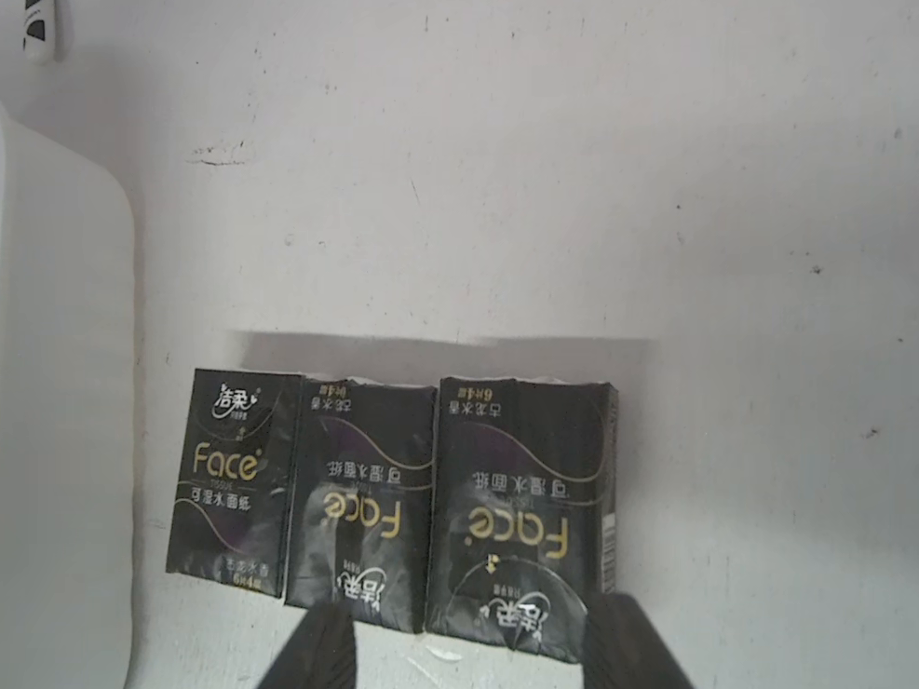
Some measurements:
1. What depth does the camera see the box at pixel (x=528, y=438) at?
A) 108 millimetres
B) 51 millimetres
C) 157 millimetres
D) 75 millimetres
C
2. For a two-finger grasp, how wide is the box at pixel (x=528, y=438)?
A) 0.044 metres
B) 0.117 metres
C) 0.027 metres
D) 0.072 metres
A
